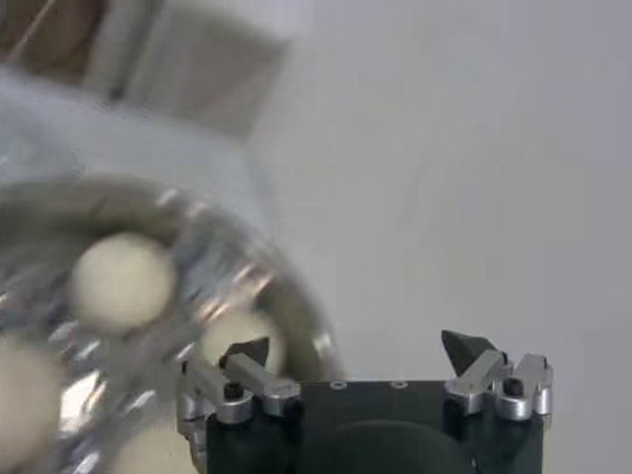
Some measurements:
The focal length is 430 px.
Q1. What's nearer the camera in this picture, the steamer located at [188, 256] or the spot at [476, 285]?
A1. Closer: the steamer located at [188, 256]

